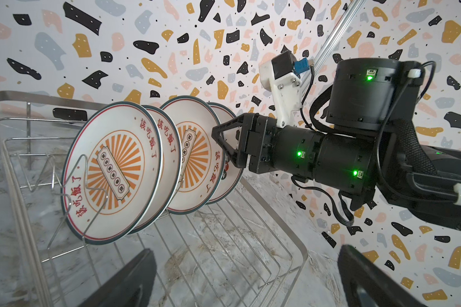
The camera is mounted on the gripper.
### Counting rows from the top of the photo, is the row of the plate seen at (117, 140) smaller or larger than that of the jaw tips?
The row number is smaller for the plate seen at (117, 140).

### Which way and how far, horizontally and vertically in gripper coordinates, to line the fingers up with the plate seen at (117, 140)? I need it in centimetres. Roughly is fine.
In the gripper's own frame, pointing the fingers straight at the plate seen at (117, 140) calls for a shift of 19 centimetres to the left and 2 centimetres down.

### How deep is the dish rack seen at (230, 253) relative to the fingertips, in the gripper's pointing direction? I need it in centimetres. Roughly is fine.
19 centimetres forward.

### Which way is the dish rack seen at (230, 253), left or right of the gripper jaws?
Easy: left.

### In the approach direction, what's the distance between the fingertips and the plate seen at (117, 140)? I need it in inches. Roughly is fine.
8 inches along the approach axis.

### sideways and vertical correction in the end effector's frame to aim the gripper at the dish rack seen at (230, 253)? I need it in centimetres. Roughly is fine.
It's 3 centimetres to the left and 25 centimetres down.

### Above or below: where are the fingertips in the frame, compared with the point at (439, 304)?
The fingertips appear above the point at (439, 304) in the frame.

